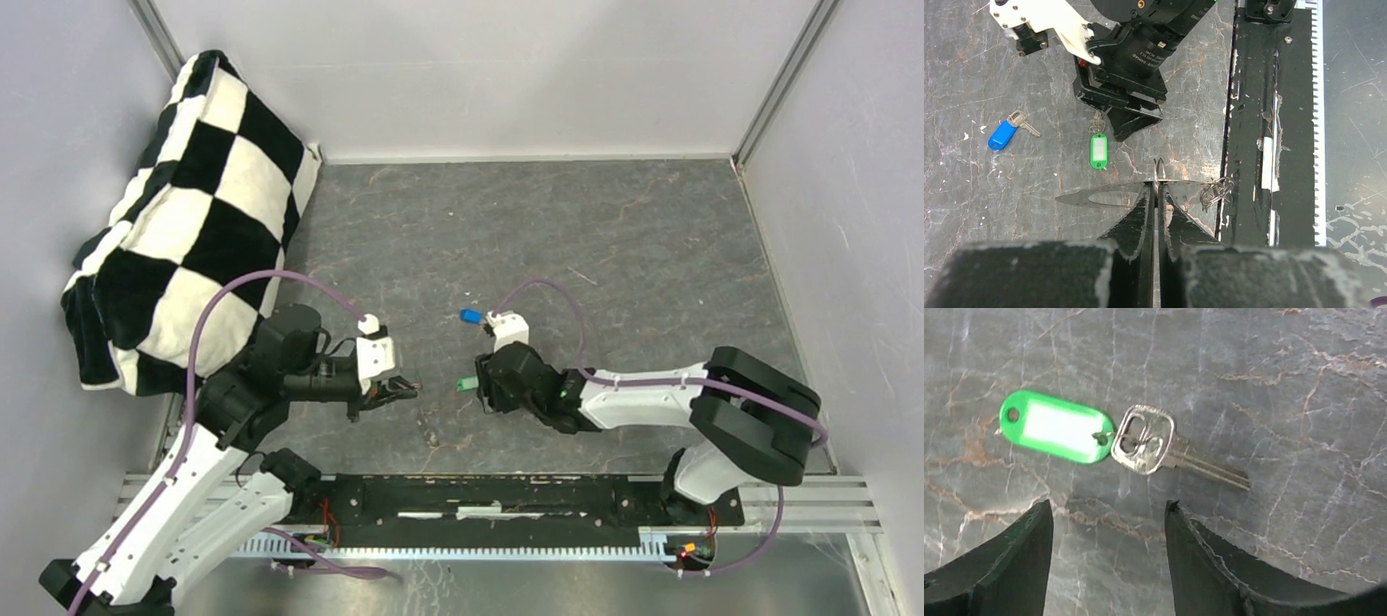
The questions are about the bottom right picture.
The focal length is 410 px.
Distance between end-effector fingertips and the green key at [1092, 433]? The fingertips are 1.2 inches from the green key at [1092, 433].
